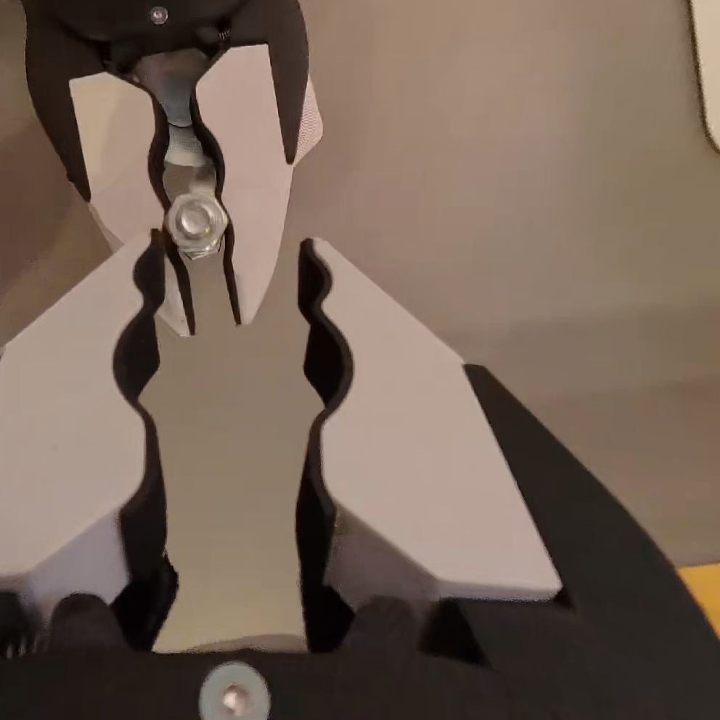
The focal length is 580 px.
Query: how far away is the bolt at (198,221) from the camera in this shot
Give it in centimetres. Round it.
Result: 15cm
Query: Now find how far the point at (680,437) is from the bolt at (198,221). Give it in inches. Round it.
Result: 12in
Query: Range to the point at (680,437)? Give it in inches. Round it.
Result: 14in
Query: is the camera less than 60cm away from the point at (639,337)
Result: yep
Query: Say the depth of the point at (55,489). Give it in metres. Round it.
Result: 0.07m
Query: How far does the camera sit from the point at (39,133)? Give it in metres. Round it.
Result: 0.28m
